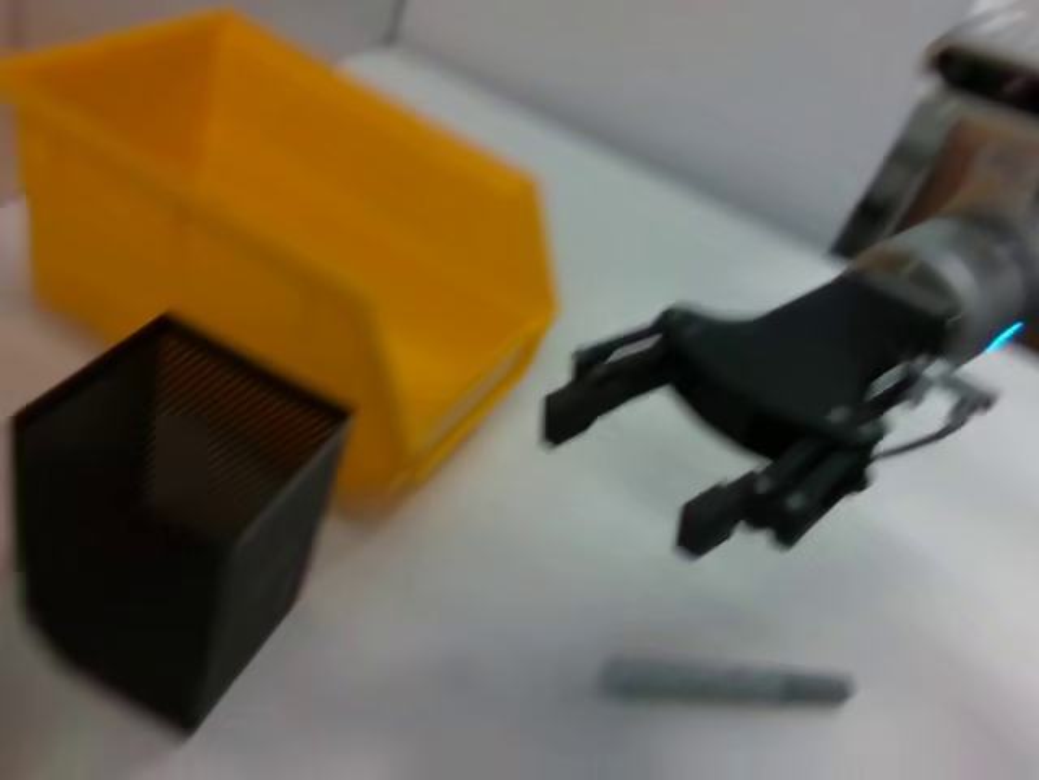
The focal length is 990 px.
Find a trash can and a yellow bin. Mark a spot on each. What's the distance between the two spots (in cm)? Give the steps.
Trash can: pixel (174, 470), depth: about 35.8 cm
Yellow bin: pixel (206, 104), depth: about 49.8 cm
Offset in the image plane: about 17.5 cm
Depth offset = 49.8 - 35.8 = 14.0 cm
Distance = sqrt(offset in the image plane^2 + depth offset^2) = sqrt(17.5^2 + 14.0^2) = 22.4 cm
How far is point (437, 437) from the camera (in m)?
0.421
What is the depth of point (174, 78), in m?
0.471
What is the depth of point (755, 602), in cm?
45.4
